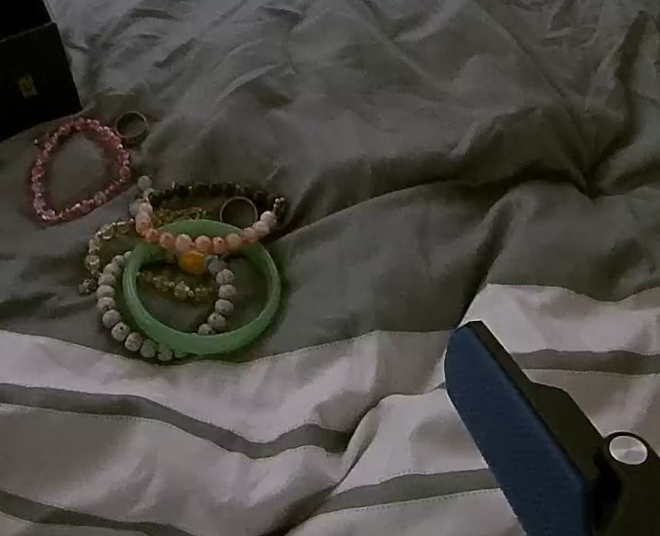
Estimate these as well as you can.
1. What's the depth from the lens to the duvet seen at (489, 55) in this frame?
Approximately 330 mm.
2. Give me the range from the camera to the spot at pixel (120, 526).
Approximately 191 mm.
